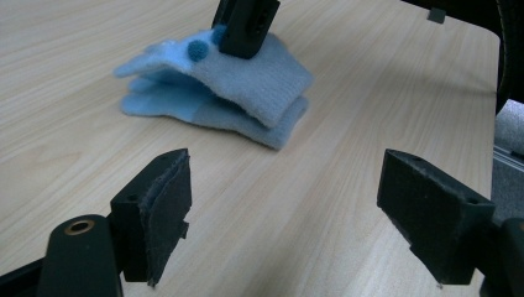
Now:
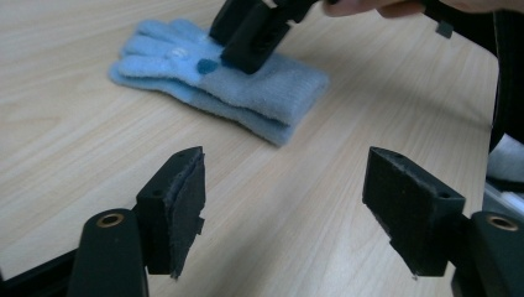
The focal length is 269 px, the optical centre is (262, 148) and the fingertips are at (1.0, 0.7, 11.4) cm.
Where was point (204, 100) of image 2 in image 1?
[204, 116]
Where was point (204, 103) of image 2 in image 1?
[205, 119]
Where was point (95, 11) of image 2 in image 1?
[103, 56]
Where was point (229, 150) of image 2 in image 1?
[231, 160]
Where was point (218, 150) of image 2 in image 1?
[221, 162]
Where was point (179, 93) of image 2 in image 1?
[182, 113]
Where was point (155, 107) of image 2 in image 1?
[162, 131]
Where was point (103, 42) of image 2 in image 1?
[112, 81]
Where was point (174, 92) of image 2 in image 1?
[178, 113]
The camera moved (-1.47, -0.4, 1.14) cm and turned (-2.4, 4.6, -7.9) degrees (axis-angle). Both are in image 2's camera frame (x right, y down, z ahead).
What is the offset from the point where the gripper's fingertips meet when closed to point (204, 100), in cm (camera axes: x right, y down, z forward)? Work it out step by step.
Same point in image 1: (204, 116)
Lens distortion: small
With the camera's turn undone = (204, 116) rotated by (2.4, -4.6, 7.9) degrees = (186, 94)
Parallax in x = 186 − 204 = -18 px
Pixels from centre = 186 − 262 = -76 px
Depth = (focal length × move right − pixels from centre × move ahead) ÷ parallax = (269 × (-1.47) − (-76) × 1.14) ÷ (-18) = (-395.43 − (-86.64)) ÷ (-18) = -308.79 ÷ (-18) = 17.2 cm
Right of the camera = (x − centre x) × depth ÷ focal length = (204 − 262) × 17.2 ÷ 269 = -3.7 cm
Down from the camera = (y − centre y) × depth ÷ focal length = (100 − 148) × 17.2 ÷ 269 = -3.1 cm
Offset = (right, down, depth) − fingertips = (-3.7, -3.1, 17.2) − (1.0, 0.7, 11.4) = (-4.7, -3.8, 5.8) cm
Between the fingers? no
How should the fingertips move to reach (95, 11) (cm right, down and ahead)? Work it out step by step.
Same point in image 1: (103, 56)
Lens distortion: small
With the camera's turn undone = (103, 56) rotated by (2.4, -4.6, 7.9) degrees = (86, 14)
Parallax in x = 86 − 95 = -9 px, too small to triangulate
Estimated depth ≈ 20.6 cm
Right of the camera ≈ -12.9 cm
Down from the camera ≈ -10.6 cm
Offset = (right, down, depth) − fingertips = (-12.9, -10.6, 20.6) − (1.0, 0.7, 11.4) = (-13.9, -11.3, 9.2) cm
Between the fingers? no
